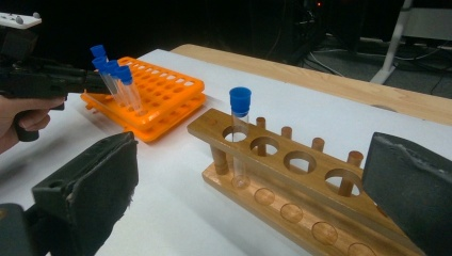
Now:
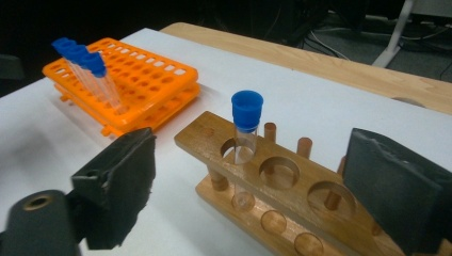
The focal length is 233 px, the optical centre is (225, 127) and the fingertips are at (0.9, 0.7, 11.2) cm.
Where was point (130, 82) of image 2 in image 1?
[146, 92]
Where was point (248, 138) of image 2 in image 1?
[242, 125]
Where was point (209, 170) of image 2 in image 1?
[213, 155]
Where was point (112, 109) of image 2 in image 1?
[134, 112]
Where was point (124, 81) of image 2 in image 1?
[141, 91]
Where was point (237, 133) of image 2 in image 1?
[233, 122]
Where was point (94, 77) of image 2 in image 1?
[122, 84]
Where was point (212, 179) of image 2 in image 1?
[216, 165]
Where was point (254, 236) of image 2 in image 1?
[249, 208]
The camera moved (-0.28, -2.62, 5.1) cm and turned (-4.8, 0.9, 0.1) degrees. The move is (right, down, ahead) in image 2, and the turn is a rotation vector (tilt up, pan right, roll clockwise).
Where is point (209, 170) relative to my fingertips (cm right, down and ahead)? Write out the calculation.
Same point in image 1: (213, 155)
Lens distortion: small
Corrected for the turn = (213, 155) rotated by (4.8, -0.9, -0.1) degrees = (209, 135)
Parallax in y = 135 - 170 = -35 px
Pixels from centre = 135 - 127 = 8 px
Depth = (focal length × move down - pixels from centre × move ahead) / parallax = (233 × (-2.62) - 8 × 5.1) / (-35) = (-610.46 - 40.8) / (-35) = -651.26 / (-35) = 18.6 cm
Right of the camera = (x - centre x) × depth / focal length = (209 - 225) × 18.6 / 233 = -1.3 cm
Down from the camera = (y - centre y) × depth / focal length = (170 - 127) × 18.6 / 233 = 3.4 cm
Offset = (right, down, depth) - fingertips = (-1.3, 3.4, 18.6) - (0.9, 0.7, 11.2) = (-2.2, 2.7, 7.4) cm
Between the fingers? no
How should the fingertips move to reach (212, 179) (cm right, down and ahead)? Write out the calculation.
Same point in image 1: (216, 165)
Lens distortion: small
Corrected for the turn = (216, 165) rotated by (4.8, -0.9, -0.1) degrees = (212, 145)
Parallax in y = 145 - 179 = -34 px
Pixels from centre = 145 - 127 = 18 px
Depth = (focal length × move down - pixels from centre × move ahead) / parallax = (233 × (-2.62) - 18 × 5.1) / (-34) = (-610.46 - 91.8) / (-34) = -702.26 / (-34) = 20.7 cm
Right of the camera = (x - centre x) × depth / focal length = (212 - 225) × 20.7 / 233 = -1.2 cm
Down from the camera = (y - centre y) × depth / focal length = (179 - 127) × 20.7 / 233 = 4.6 cm
Offset = (right, down, depth) - fingertips = (-1.2, 4.6, 20.7) - (0.9, 0.7, 11.2) = (-2.1, 3.9, 9.5) cm
Between the fingers? no
